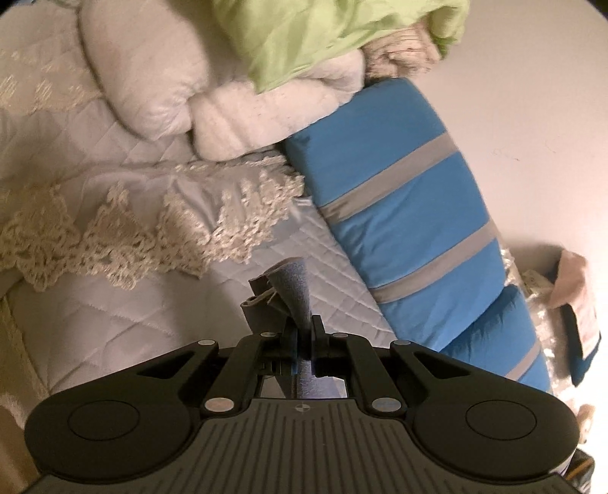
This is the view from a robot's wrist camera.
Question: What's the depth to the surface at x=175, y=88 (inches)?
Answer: About 8.9 inches.

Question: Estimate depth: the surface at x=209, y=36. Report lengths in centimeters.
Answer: The depth is 19.3 centimeters.

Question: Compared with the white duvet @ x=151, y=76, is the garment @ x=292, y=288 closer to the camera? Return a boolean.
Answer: true

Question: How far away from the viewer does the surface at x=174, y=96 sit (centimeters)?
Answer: About 23.6 centimeters.

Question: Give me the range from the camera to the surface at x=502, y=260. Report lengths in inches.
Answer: About 22.5 inches.

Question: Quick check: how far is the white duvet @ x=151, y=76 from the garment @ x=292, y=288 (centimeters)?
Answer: 25.0 centimeters

